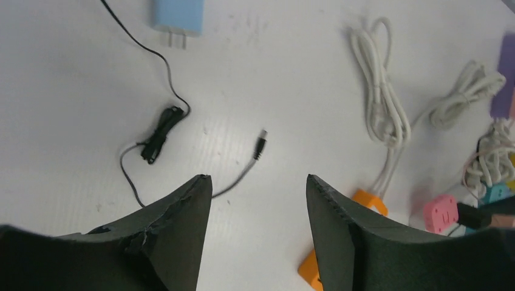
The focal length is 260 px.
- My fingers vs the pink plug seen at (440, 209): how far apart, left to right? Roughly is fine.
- Probably 30 centimeters right.
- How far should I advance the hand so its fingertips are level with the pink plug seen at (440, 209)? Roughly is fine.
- 12 centimeters.
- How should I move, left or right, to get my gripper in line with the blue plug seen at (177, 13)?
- Left, that's it.
